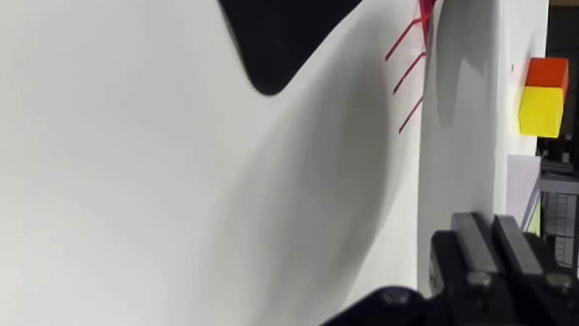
pixel column 118, row 204 / pixel column 527, row 252 distance (meters): 0.114
estimated depth of pixel column 304, row 66 (meters): 0.260
distance camera to pixel column 527, row 252 (meters): 0.141
